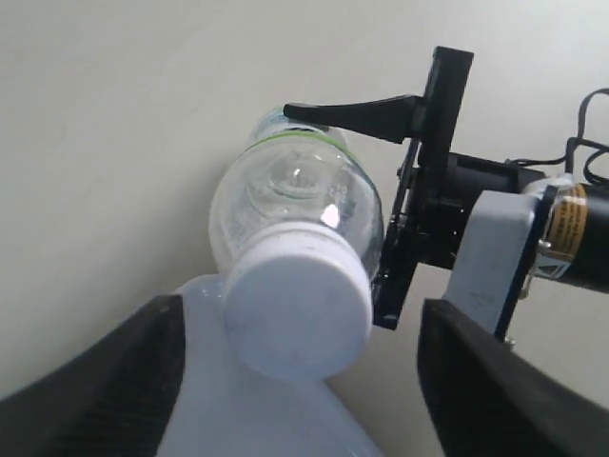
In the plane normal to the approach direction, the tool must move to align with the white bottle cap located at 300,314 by 0.2 cm left and 0.7 cm up.
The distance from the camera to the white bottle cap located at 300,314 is 11.5 cm.
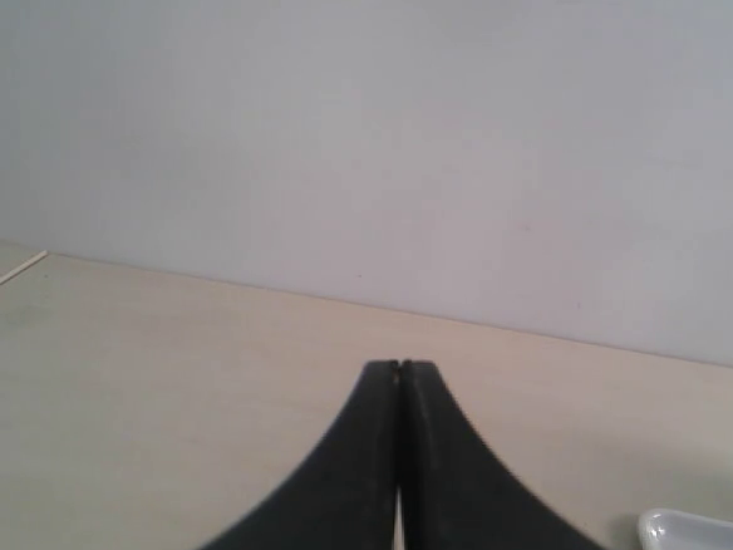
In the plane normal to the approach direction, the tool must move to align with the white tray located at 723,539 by 23.0 cm right and 28.3 cm down.
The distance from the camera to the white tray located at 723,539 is 44.5 cm.
